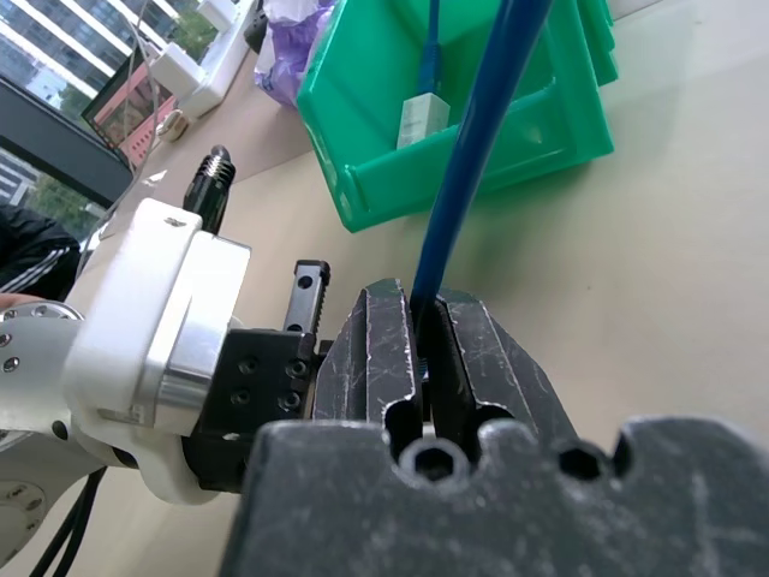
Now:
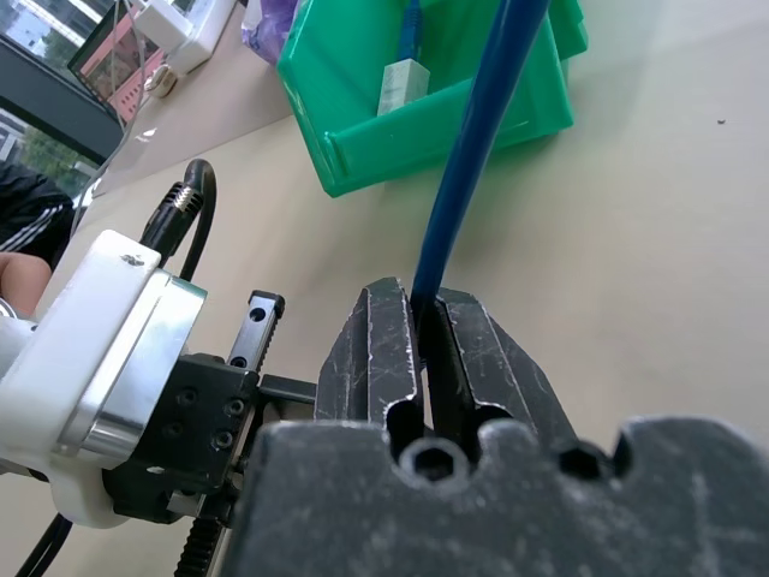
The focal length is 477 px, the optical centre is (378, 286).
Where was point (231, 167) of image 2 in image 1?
[244, 204]
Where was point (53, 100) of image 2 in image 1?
[66, 147]
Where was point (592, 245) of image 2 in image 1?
[642, 278]
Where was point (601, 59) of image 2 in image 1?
[634, 88]
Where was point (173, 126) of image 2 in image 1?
[184, 169]
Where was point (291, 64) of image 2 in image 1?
[311, 97]
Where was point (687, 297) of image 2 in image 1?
[762, 332]
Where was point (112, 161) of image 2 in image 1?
[120, 204]
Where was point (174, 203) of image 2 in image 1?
moved
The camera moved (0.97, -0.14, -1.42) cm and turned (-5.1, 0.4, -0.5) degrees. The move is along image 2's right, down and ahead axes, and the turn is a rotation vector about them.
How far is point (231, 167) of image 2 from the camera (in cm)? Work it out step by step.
Same point in image 1: (244, 204)
Lens distortion: small
Without the rotation = (244, 204) rotated by (5.1, -0.4, 0.5) degrees = (239, 158)
Disparity in y = 158 - 167 = -9 px, too small to triangulate
Estimated depth ≈ 39.5 cm
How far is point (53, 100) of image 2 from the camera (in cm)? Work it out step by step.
Same point in image 1: (66, 147)
Lens distortion: small
Without the rotation = (66, 147) rotated by (5.1, -0.4, 0.5) degrees = (53, 96)
Disparity in y = 96 - 100 = -4 px, too small to triangulate
Estimated depth ≈ 112.5 cm
